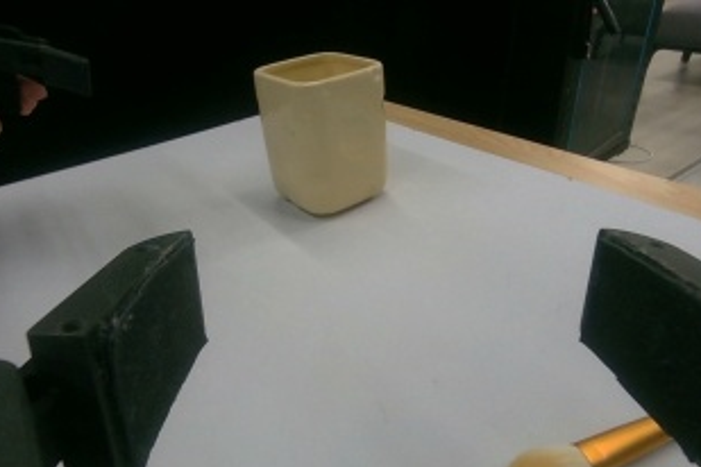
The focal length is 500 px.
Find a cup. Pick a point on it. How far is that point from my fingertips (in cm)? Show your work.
Where the fingertips would meet: pixel (396, 300), depth ≈ 11.2 cm
Cup: pixel (321, 89), depth ≈ 34.8 cm
Forward = object depth - fingertip depth = 34.8 - 11.2 = 23.6 cm
Right of the fingertips ≈ -3.5 cm
Down from the fingertips ≈ -13.5 cm
Straight-line distance = √(forward² + right² + down²) = √(23.6² + (-3.5)² + (-13.5)²) = 27.4 cm
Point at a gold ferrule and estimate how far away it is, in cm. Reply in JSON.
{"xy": [620, 445], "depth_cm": 20.6}
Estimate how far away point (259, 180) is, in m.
0.487
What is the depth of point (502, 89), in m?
1.474
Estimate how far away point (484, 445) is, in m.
0.223
